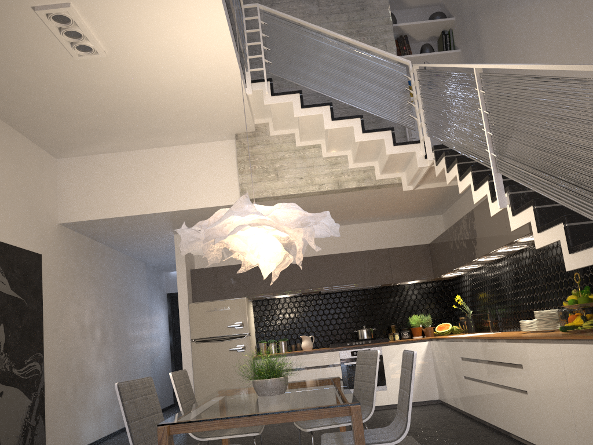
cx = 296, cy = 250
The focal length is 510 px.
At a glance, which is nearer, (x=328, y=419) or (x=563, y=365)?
(x=563, y=365)

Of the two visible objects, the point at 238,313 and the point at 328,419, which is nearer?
the point at 328,419

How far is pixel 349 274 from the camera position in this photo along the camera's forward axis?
7530 mm

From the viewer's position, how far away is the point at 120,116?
539cm

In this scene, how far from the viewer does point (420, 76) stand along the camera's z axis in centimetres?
491

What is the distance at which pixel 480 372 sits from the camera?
5.10 m

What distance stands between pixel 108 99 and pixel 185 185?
1.47 m

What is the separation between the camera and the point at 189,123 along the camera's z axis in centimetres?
573

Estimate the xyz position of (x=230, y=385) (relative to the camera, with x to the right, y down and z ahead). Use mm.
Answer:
(-899, 1827, 6950)

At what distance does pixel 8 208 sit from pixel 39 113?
1003 mm

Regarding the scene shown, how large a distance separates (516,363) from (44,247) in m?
5.01

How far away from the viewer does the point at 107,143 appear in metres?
6.05

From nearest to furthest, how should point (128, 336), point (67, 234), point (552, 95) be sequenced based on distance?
point (552, 95) < point (67, 234) < point (128, 336)

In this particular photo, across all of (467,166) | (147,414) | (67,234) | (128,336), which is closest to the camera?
(147,414)

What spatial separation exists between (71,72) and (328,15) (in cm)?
330

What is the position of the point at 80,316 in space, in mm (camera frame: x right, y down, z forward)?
(-2747, 839, 6529)

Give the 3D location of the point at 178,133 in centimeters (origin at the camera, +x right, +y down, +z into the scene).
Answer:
(-138, -136, 597)

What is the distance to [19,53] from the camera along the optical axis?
4130 millimetres

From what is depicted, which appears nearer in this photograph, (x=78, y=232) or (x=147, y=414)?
(x=147, y=414)

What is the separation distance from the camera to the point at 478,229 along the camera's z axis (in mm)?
5464

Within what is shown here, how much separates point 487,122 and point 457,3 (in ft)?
12.4

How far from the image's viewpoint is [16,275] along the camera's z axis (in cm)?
511

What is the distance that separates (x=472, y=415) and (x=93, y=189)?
514 cm
